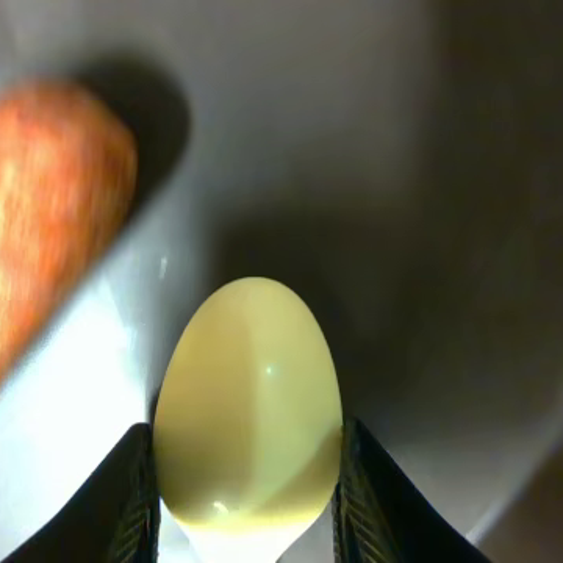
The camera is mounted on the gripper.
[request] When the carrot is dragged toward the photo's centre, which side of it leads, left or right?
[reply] Right.
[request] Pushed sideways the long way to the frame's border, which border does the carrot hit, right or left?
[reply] Right.
